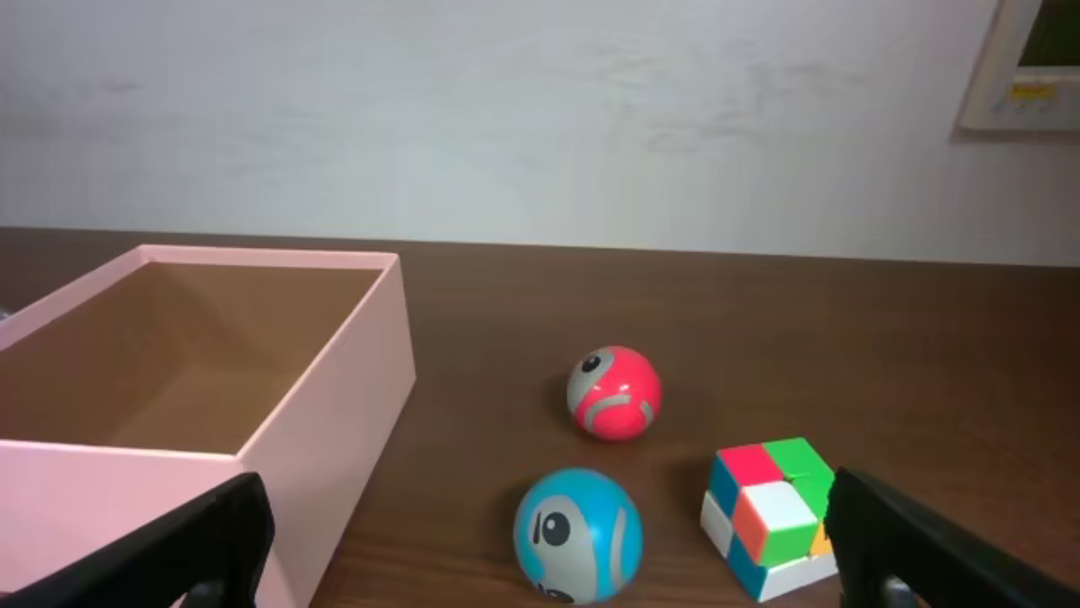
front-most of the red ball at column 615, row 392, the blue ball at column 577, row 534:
blue ball
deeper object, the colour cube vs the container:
container
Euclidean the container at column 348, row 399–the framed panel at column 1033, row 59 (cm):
63
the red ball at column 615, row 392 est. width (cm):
6
